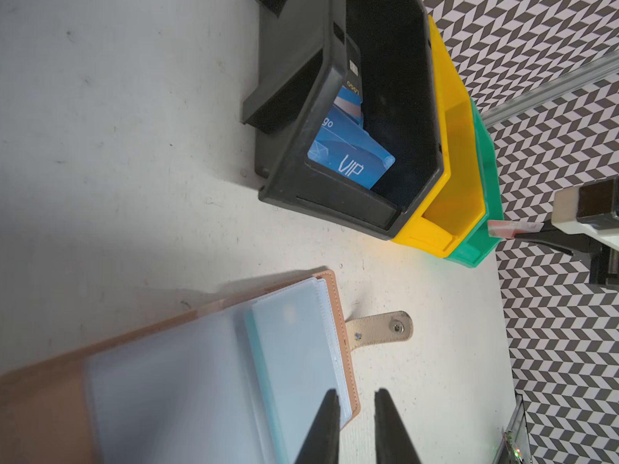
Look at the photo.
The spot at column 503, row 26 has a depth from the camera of 0.480 meters.
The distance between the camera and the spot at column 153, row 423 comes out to 0.112 meters.
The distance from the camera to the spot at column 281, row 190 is 0.137 meters.
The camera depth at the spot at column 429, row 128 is 0.196 meters.
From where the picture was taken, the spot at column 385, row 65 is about 0.235 meters away.
